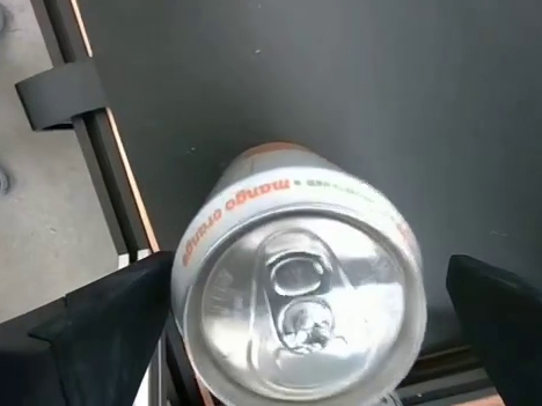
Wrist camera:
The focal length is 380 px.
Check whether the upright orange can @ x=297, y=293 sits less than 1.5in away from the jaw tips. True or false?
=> true
